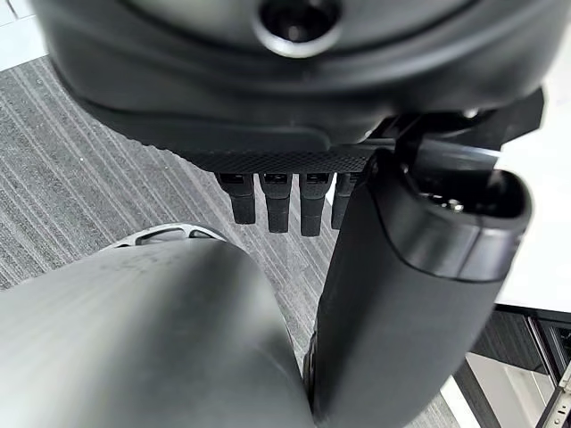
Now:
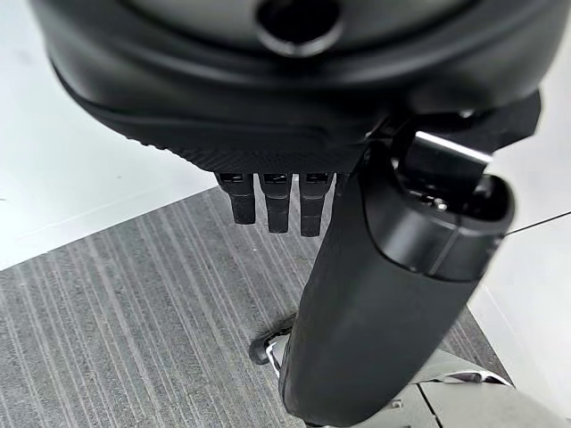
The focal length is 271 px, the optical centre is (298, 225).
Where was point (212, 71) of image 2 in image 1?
on the gripper
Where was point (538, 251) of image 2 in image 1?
hidden
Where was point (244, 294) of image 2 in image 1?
[82, 218]
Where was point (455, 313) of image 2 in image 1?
on the gripper
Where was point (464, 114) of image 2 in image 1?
on the gripper
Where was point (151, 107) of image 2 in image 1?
on the gripper
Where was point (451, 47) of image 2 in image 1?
on the gripper
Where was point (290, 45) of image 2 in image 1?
moved
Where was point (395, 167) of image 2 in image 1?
on the gripper
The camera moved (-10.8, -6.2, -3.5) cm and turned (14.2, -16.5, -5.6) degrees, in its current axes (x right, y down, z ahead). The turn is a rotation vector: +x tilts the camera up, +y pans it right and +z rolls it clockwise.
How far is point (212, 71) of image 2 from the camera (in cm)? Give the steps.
Same point in image 1: it moves with the camera, so can't triangulate
Depth ≈ 4.8 cm
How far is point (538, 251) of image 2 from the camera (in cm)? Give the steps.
Same point in image 1: hidden, so can't triangulate
Depth ≈ 47.0 cm
